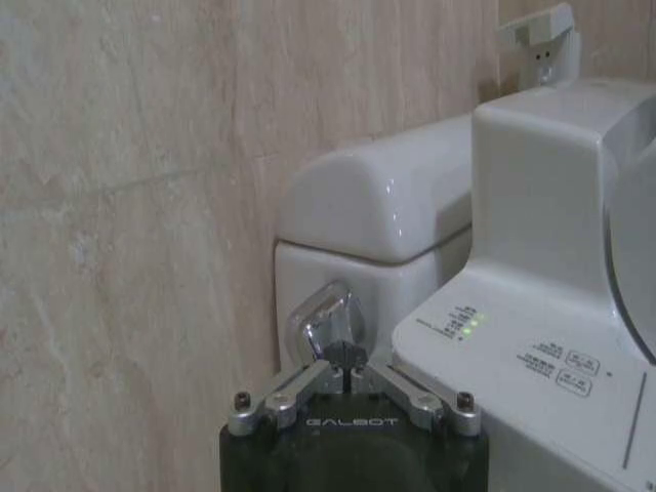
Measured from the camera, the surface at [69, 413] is 24.9 cm away.
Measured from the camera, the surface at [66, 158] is 23.7 cm away.
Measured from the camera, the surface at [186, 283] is 30.1 cm away.
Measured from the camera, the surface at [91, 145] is 24.6 cm away.
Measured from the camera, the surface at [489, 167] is 20.5 cm away.
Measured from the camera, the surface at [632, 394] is 13.6 cm away.
